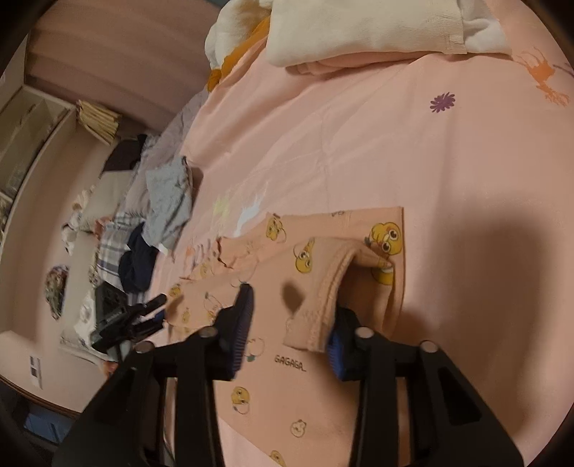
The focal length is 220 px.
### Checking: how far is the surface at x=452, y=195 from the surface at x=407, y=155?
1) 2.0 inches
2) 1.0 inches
1

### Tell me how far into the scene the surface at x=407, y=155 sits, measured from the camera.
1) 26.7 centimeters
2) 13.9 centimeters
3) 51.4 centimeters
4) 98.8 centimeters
2

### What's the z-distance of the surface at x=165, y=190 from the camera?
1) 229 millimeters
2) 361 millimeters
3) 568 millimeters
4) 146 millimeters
3

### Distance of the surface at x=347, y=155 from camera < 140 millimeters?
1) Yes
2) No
2

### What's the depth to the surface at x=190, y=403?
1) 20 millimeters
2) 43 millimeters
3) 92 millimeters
2

